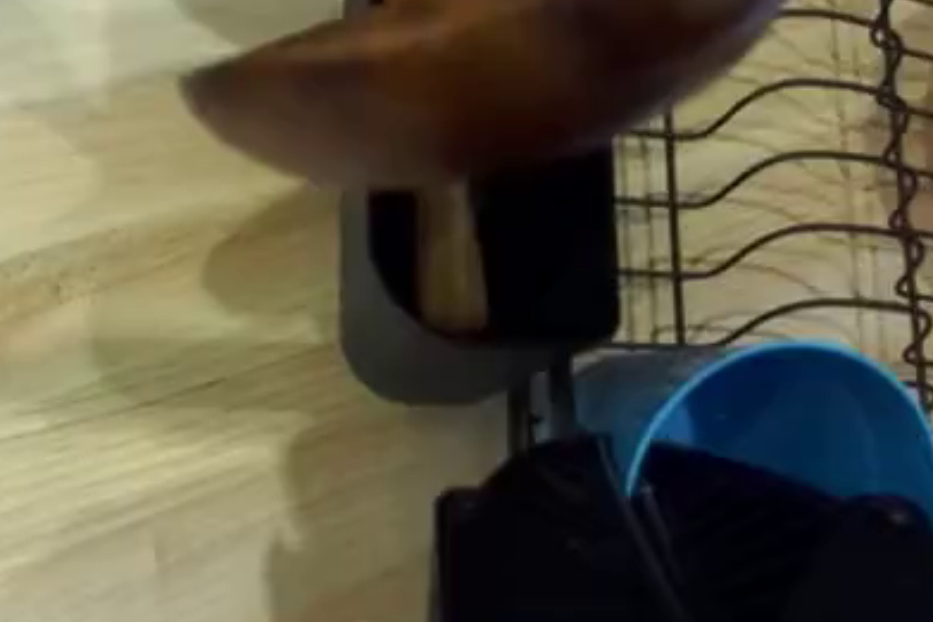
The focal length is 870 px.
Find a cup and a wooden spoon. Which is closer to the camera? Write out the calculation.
Cup: at (779, 427), depth ≈ 22.9 cm
Wooden spoon: at (493, 70), depth ≈ 6.3 cm
Depths: 6.3 < 22.9
Answer: wooden spoon
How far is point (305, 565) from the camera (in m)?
0.283
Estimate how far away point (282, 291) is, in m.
0.298
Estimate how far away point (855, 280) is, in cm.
36.7
